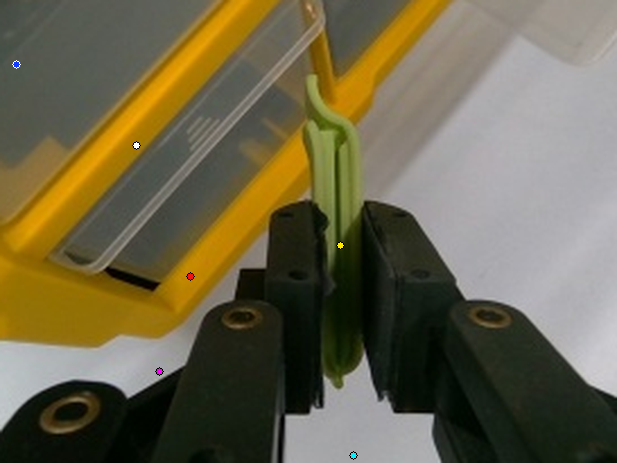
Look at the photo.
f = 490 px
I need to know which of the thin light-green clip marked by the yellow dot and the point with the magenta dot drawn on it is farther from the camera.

the point with the magenta dot drawn on it

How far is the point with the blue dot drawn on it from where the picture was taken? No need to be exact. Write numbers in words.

eleven centimetres

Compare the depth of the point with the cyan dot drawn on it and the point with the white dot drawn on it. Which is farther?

the point with the cyan dot drawn on it

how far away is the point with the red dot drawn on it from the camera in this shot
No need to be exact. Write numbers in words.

twenty-two centimetres

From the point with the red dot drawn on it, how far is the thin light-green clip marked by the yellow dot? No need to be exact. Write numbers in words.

fourteen centimetres

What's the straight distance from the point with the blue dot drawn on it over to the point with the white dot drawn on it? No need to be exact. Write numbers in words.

four centimetres

